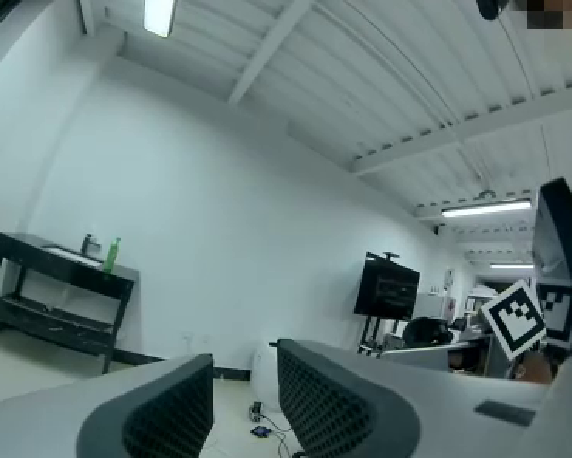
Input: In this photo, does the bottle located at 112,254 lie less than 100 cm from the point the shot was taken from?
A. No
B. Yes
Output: A.
